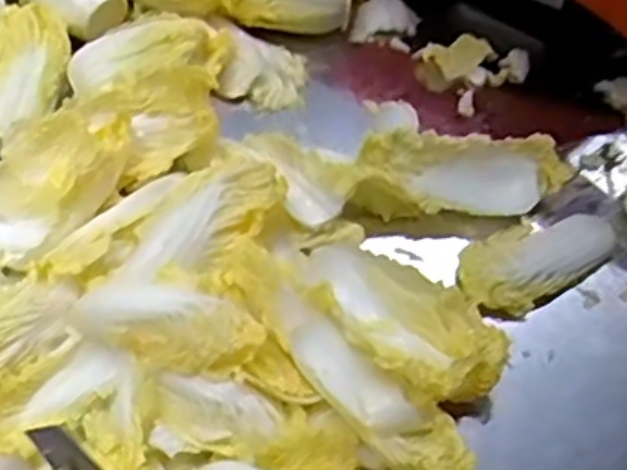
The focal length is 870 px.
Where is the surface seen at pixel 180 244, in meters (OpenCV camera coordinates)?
(-0.084, 0.006, 0.542)

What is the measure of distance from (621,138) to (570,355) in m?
0.183

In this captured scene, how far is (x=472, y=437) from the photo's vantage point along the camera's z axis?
1.776ft

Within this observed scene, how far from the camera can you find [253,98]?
663mm

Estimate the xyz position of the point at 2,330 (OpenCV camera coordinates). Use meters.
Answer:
(-0.184, 0.056, 0.498)

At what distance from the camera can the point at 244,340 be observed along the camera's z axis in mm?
511

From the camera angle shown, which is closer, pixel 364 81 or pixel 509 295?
pixel 509 295

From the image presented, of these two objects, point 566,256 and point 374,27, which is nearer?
point 566,256

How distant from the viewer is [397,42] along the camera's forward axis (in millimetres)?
704

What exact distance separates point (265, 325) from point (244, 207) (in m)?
0.079

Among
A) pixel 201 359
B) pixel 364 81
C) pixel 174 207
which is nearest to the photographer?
pixel 201 359

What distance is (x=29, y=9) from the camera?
0.625 meters

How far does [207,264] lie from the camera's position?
0.546 metres

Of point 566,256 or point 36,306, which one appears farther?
point 566,256

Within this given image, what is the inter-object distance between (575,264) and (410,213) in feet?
0.376

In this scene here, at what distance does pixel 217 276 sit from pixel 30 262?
4.66 inches

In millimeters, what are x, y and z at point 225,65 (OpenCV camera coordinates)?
(-66, -123, 650)

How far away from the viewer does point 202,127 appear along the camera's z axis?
59.0 cm

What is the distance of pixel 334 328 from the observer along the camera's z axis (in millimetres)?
549

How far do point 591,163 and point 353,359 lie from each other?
0.238m

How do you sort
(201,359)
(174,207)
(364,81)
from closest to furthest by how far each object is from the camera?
(201,359) → (174,207) → (364,81)

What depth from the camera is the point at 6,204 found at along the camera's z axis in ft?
1.817

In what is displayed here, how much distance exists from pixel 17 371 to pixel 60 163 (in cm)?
14.7
